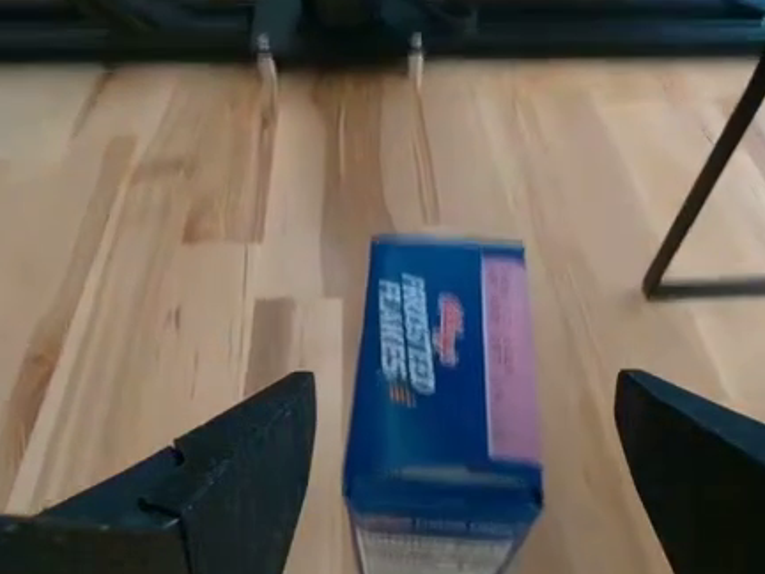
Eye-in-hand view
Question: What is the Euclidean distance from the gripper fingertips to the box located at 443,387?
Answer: About 0.016 m.

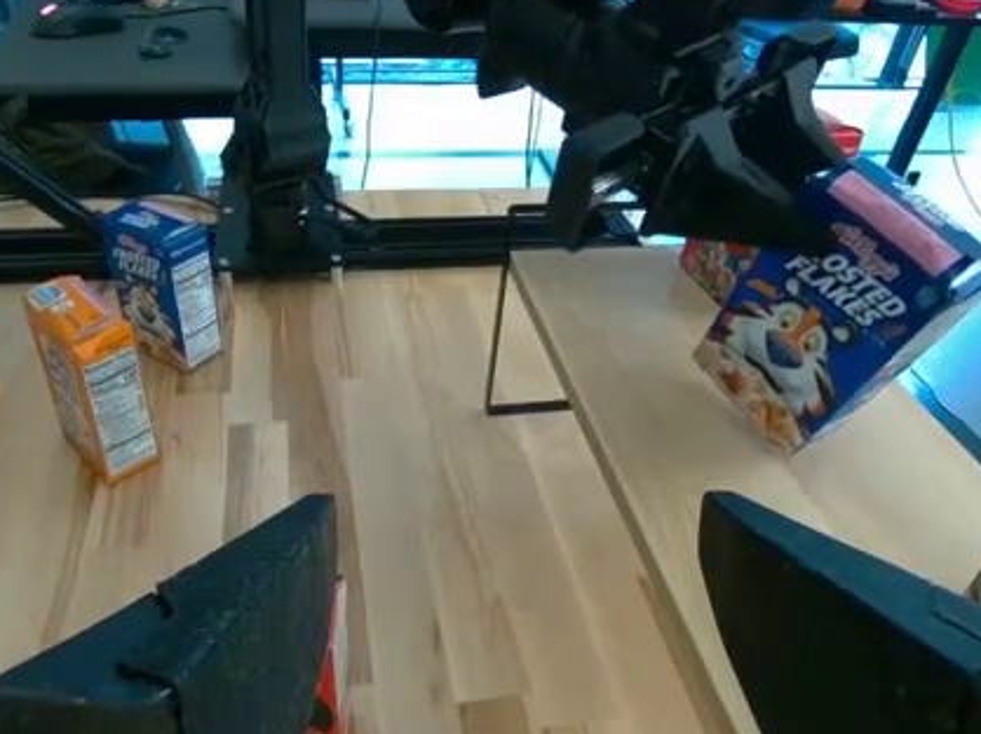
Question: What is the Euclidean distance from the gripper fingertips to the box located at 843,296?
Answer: About 0.262 m.

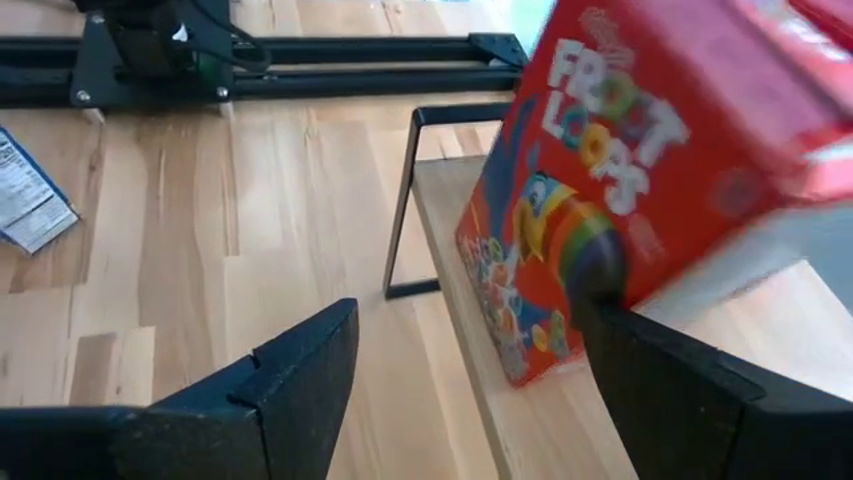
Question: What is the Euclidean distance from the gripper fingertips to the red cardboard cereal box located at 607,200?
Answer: About 0.042 m.

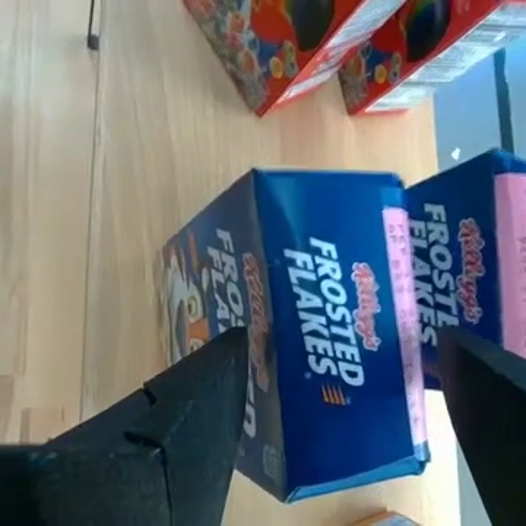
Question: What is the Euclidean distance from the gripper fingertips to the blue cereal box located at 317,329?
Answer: About 0.012 m.

